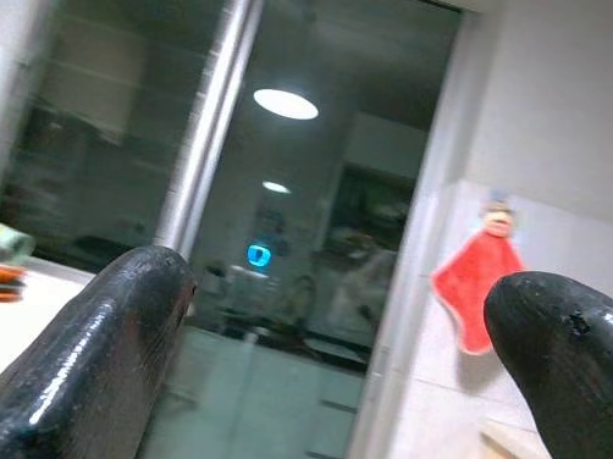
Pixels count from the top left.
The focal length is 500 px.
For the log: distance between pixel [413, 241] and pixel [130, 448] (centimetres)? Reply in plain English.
I'd say 117.7 centimeters.
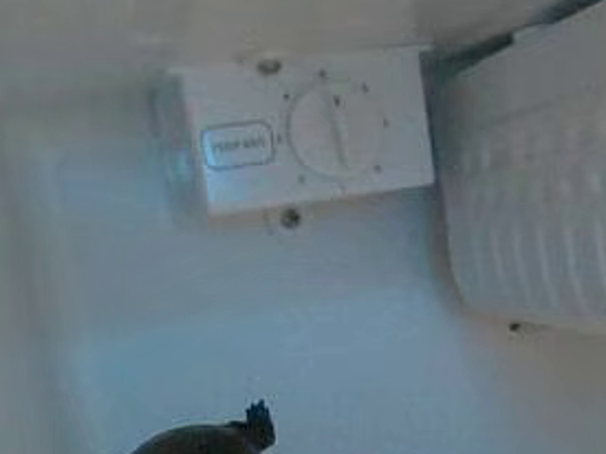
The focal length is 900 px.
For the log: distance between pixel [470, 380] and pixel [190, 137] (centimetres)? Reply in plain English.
I'd say 16.2 centimeters.
